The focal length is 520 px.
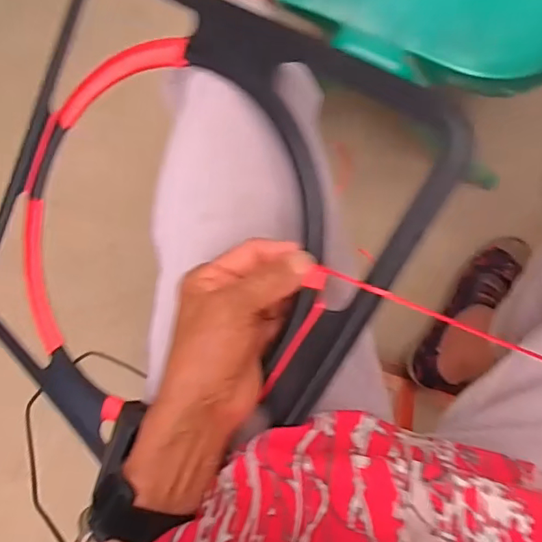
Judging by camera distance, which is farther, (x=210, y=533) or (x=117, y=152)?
(x=117, y=152)

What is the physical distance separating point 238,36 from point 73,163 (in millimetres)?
469

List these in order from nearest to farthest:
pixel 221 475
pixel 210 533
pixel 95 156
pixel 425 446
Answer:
pixel 210 533 → pixel 221 475 → pixel 425 446 → pixel 95 156

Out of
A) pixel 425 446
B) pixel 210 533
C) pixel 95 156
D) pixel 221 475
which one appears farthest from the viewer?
pixel 95 156

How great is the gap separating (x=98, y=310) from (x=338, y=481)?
1.889ft

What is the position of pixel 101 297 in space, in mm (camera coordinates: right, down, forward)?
(-259, 41, 783)

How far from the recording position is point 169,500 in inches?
11.19

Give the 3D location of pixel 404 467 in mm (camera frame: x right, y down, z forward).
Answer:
(71, 105, 279)

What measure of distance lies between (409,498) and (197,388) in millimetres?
124

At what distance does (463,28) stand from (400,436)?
0.38 meters

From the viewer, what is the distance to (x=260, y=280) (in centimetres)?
28.9

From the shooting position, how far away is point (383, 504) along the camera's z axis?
273 millimetres

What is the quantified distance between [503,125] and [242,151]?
1.815 ft

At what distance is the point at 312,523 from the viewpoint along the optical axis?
27.7 centimetres

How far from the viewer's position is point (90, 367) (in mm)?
696

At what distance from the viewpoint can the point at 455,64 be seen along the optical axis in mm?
503

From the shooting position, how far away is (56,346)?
16.62 inches

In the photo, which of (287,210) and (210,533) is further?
(287,210)

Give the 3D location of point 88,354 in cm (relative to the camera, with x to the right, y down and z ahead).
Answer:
(-25.4, 11.6, 71.1)

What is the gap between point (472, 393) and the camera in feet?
1.37

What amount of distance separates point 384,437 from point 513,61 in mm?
374

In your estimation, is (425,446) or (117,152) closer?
(425,446)

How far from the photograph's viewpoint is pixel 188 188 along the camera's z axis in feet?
1.20
